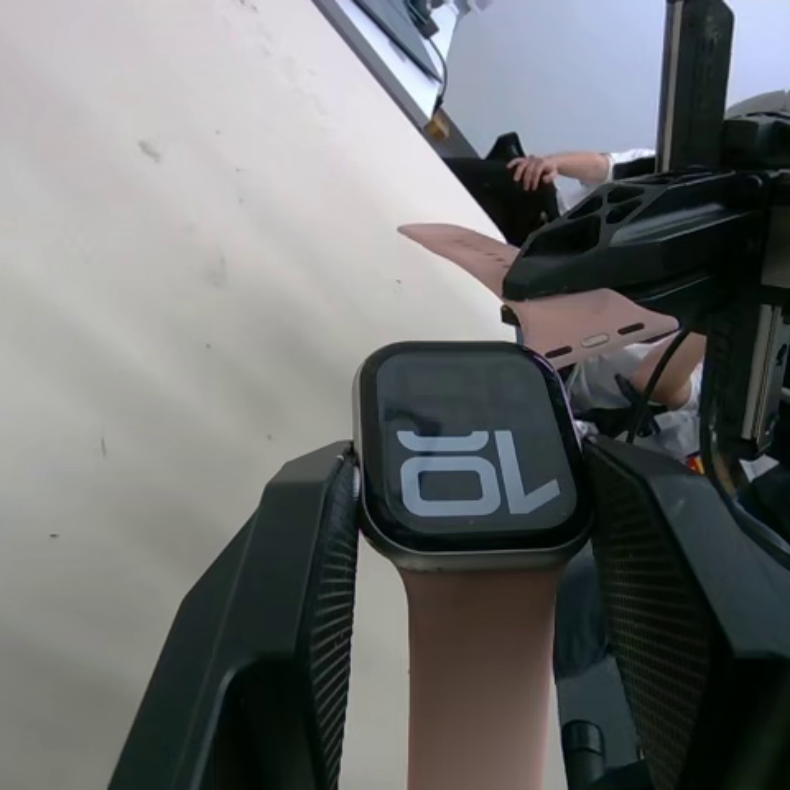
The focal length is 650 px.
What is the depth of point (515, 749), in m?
0.09
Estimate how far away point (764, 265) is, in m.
0.15
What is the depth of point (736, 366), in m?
0.17
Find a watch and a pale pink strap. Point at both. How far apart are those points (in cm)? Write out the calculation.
Watch: at (476, 494), depth ≈ 9.1 cm
Pale pink strap: at (479, 626), depth ≈ 9.1 cm
Offset in the image plane ≈ 1.9 cm
Depth offset = 9.1 − 9.1 = 0.0 cm
Distance = √(offset in the image plane² + depth offset²) = √(1.9² + 0.0²) = 1.9 cm
